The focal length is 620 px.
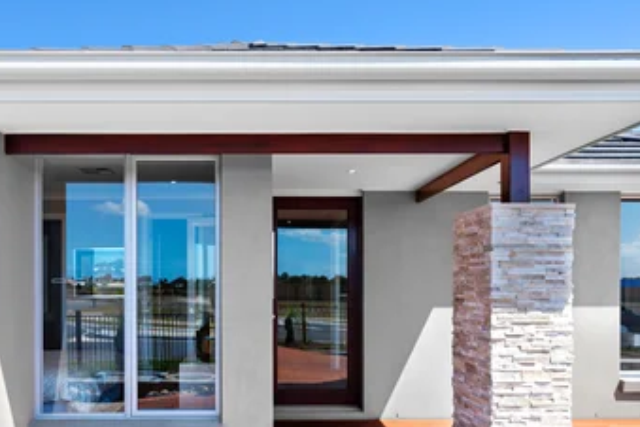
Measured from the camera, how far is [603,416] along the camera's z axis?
27.0 ft

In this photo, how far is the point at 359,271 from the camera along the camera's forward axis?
26.8 feet

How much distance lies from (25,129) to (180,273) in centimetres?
180

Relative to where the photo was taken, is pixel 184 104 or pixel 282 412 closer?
pixel 184 104

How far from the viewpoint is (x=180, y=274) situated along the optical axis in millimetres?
5629

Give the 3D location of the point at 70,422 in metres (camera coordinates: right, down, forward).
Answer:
(-2.22, 1.86, 5.23)

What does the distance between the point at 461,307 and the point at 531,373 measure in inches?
33.0

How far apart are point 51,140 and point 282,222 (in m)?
3.80

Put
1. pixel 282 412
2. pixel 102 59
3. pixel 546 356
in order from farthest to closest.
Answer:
pixel 282 412 → pixel 546 356 → pixel 102 59

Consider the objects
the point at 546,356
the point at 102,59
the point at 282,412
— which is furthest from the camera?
the point at 282,412

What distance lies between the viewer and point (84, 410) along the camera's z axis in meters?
5.41

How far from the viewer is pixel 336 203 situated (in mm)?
8249

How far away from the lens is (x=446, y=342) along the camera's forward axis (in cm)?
807

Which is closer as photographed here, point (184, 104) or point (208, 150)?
point (184, 104)

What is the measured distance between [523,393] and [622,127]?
2.14 meters

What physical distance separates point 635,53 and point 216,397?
4118 millimetres

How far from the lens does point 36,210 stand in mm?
5537

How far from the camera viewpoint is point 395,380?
7936 mm

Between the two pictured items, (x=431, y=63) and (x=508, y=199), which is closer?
(x=431, y=63)

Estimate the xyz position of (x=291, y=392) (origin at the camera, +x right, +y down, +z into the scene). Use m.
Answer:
(-0.38, 2.37, 8.08)

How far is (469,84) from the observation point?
427cm

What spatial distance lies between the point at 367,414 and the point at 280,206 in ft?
9.50

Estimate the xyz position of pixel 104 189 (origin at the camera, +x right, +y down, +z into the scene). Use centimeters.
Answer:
(-198, -22, 559)
